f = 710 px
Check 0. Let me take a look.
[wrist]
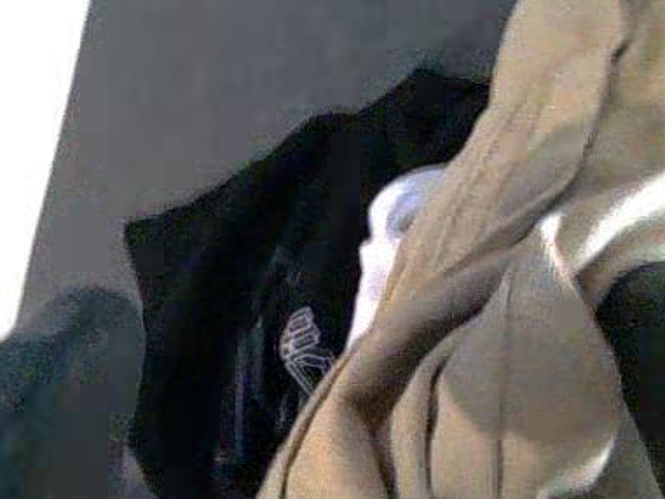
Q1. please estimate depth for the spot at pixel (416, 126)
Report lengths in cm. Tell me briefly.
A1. 24.1cm or so.

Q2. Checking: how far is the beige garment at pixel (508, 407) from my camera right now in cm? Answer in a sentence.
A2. It's about 9.2cm away.

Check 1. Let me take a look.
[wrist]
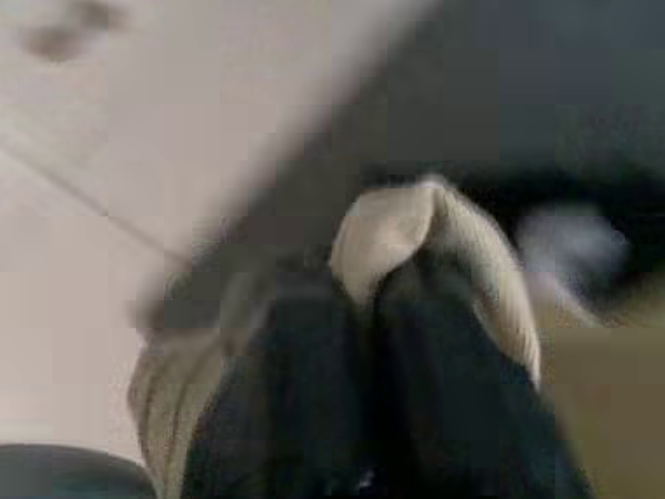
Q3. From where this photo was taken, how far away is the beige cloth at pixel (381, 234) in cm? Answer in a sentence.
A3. Its depth is about 8.6cm.

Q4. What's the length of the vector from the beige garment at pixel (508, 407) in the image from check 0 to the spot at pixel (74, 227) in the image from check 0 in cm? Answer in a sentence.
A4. I get 31.7cm.

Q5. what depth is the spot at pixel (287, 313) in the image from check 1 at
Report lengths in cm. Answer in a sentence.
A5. I'd say 7.2cm.

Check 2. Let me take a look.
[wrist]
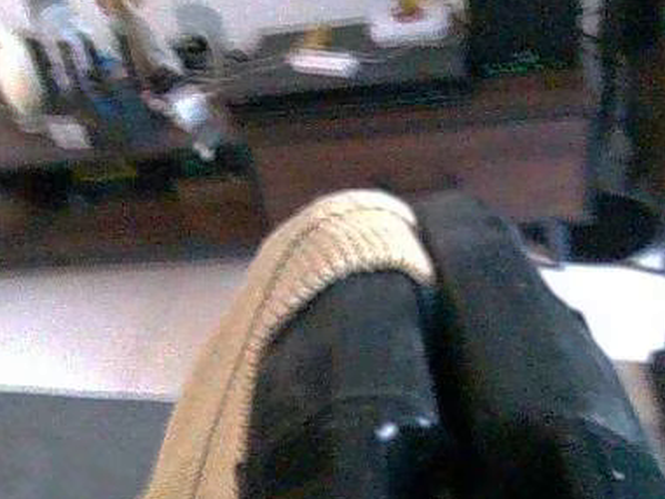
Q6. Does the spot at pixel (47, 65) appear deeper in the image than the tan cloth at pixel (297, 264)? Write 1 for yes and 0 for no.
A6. 1

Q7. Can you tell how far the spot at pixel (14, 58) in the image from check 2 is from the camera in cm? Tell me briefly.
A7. Somewhere near 122.4cm.

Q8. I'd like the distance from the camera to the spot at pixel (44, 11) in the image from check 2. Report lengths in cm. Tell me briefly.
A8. Roughly 132.3cm.

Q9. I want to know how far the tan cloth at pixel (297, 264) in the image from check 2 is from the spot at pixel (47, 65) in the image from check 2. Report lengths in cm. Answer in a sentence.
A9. It comes to 129.3cm.

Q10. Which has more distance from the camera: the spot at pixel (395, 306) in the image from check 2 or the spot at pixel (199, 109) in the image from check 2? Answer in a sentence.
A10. The spot at pixel (199, 109) in the image from check 2 is farther.

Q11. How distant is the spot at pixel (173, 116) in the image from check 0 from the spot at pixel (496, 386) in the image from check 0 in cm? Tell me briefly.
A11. Somewhere around 27.5cm.

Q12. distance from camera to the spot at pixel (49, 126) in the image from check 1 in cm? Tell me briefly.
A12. 87.6cm from the camera.

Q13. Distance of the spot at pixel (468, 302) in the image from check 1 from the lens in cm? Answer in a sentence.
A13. The depth is 7.8cm.

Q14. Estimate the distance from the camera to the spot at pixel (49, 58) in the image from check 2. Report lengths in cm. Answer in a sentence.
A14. It's roughly 123.3cm from the lens.

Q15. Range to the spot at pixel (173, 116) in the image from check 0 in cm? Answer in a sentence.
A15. The depth is 33.6cm.

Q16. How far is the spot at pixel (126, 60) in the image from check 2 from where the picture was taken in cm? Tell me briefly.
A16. Maybe 136.3cm.

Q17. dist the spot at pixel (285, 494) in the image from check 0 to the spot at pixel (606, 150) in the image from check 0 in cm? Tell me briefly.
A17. Around 7.9cm.

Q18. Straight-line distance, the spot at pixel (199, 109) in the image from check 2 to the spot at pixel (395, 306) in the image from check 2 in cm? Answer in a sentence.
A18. My estimate is 118.4cm.

